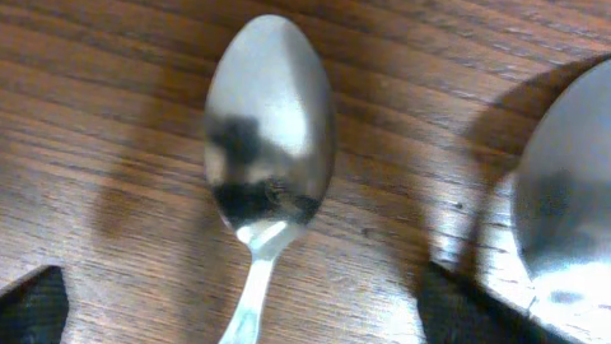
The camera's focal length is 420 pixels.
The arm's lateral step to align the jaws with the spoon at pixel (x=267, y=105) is 0.2 inches to the right.
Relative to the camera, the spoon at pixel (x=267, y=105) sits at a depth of 2.9 inches.
